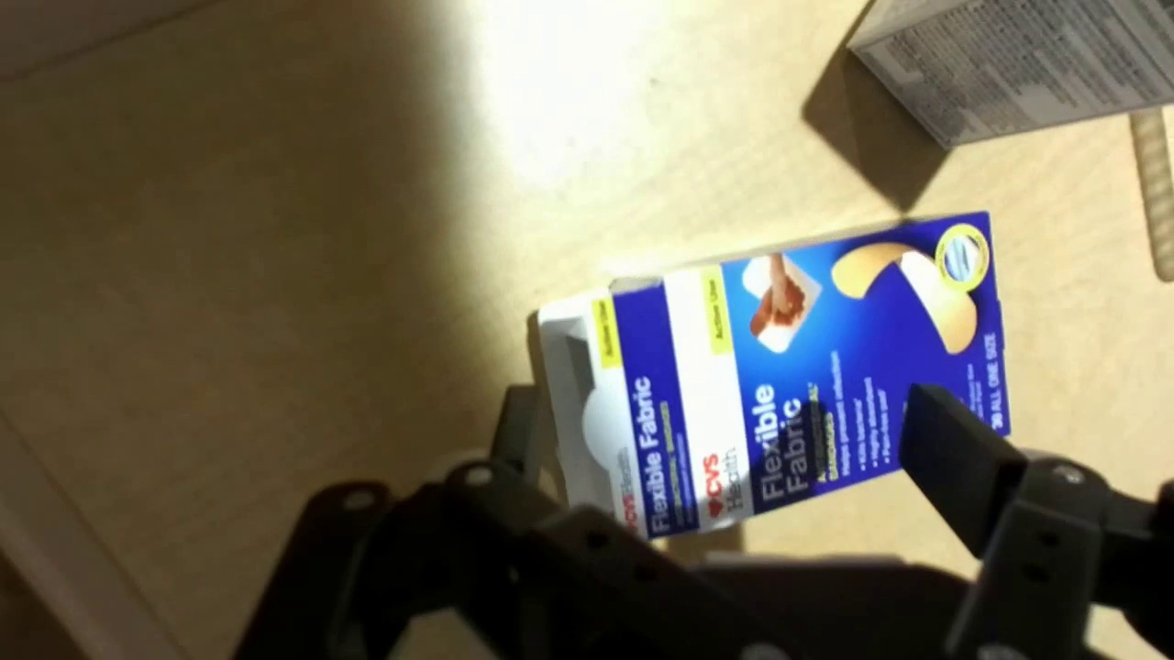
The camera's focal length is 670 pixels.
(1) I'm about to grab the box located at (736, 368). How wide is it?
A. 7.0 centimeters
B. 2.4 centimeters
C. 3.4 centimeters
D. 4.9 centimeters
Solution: A
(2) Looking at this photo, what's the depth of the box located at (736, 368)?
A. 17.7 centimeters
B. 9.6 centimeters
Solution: A
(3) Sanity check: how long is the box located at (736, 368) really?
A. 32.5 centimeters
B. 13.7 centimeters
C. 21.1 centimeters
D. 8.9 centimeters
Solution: B
